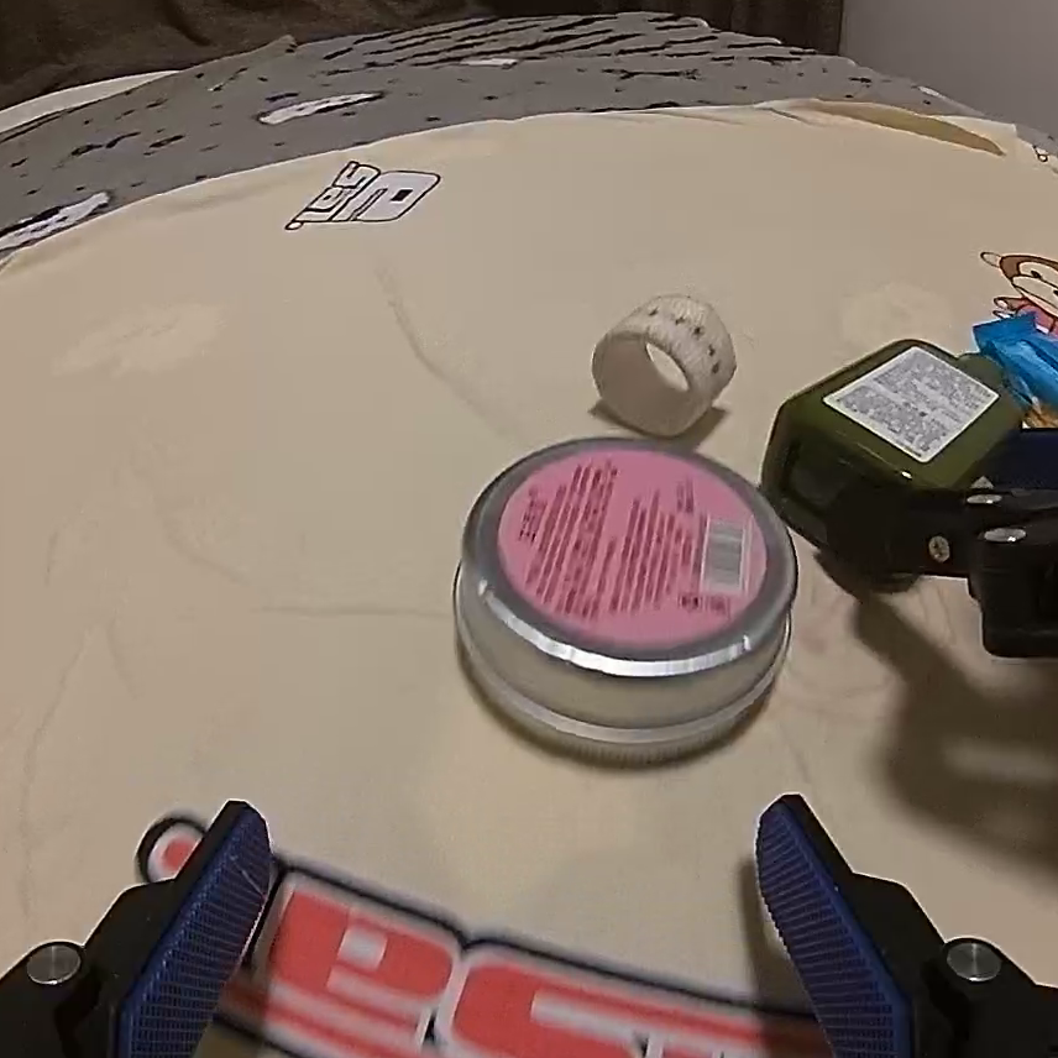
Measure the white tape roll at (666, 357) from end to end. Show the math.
True span ~ 3.3 cm
Endpoints: (620, 320), (709, 409)
Span in pixels = sqrt((709 - 620)**2 + (409 - 320)**2) = 126 px
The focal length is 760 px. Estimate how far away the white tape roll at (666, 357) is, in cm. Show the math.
Depth = focal length * true span / span in pixels = 760 * 3.3 / 126 = 19.9 cm
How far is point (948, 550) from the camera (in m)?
0.131
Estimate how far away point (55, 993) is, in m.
0.065
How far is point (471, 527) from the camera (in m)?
0.147
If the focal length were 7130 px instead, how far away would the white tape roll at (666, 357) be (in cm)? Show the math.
Depth = focal length * true span / span in pixels = 7130 * 3.3 / 126 = 186.7 cm
